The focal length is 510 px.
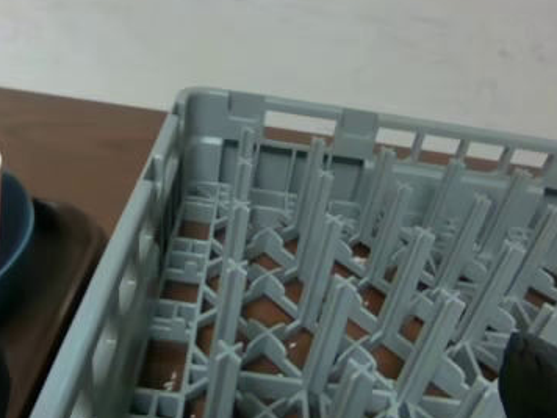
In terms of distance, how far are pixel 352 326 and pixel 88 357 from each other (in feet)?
0.723

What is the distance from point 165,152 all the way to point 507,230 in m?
0.286

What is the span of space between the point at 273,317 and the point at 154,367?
8.7 cm

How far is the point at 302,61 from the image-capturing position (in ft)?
1.854

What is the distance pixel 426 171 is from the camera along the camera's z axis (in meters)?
0.418

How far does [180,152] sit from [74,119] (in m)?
0.251

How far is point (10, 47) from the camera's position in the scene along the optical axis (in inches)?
21.73

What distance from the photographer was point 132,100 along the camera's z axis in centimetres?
58.8

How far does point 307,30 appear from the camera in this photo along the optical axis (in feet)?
1.795

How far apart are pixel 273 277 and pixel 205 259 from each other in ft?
0.159

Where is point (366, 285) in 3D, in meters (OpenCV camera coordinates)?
(0.064, 0.056, 0.381)

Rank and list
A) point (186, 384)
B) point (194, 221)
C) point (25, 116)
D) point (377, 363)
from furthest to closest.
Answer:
1. point (25, 116)
2. point (194, 221)
3. point (377, 363)
4. point (186, 384)

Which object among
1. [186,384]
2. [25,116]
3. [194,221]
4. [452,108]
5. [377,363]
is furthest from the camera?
[452,108]

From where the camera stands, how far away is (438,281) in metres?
0.372

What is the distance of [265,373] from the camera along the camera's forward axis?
29.3 cm

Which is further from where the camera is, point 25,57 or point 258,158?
point 25,57

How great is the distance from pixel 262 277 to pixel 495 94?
0.392m

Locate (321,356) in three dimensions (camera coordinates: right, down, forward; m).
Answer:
(0.021, 0.075, 0.263)

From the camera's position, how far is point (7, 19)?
53.5 centimetres

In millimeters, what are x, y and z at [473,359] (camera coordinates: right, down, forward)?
(118, 91, 320)

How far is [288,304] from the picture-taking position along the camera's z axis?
33.9 centimetres

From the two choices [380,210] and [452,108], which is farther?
[452,108]
